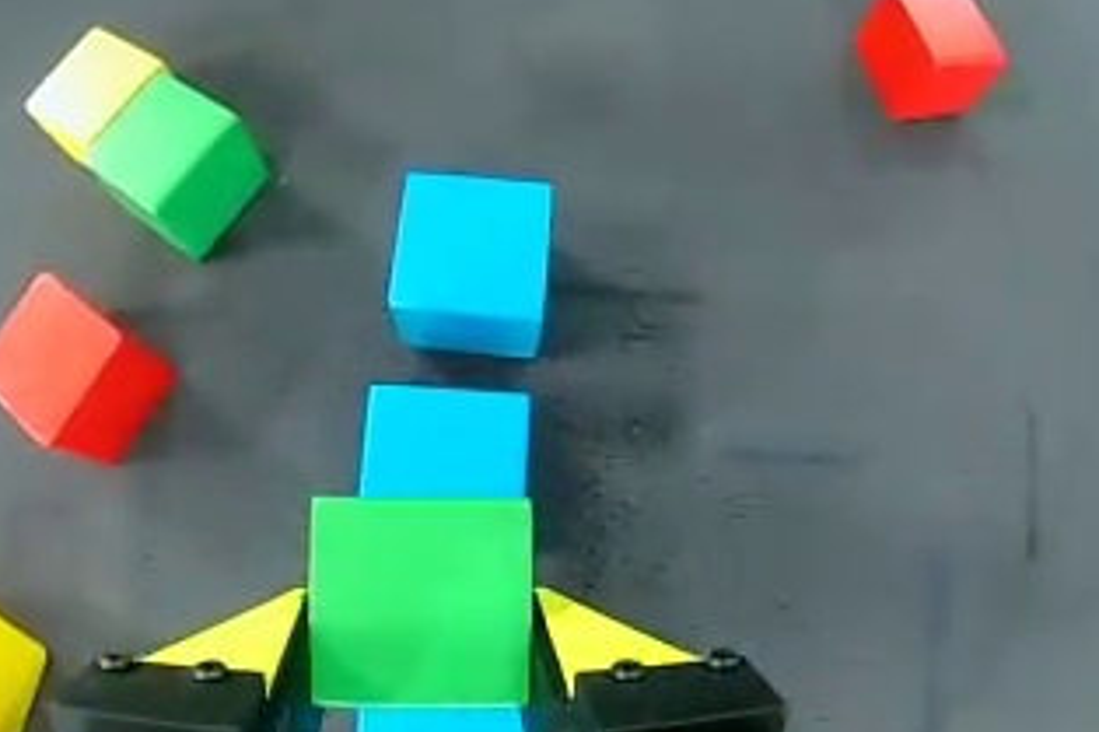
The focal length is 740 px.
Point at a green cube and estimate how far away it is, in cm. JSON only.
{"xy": [418, 583], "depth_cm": 9.2}
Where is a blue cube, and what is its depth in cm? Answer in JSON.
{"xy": [467, 288], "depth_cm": 14.2}
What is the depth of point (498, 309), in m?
0.140
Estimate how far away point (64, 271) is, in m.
0.184
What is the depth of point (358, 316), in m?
0.174
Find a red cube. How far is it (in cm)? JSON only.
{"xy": [68, 373], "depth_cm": 14.3}
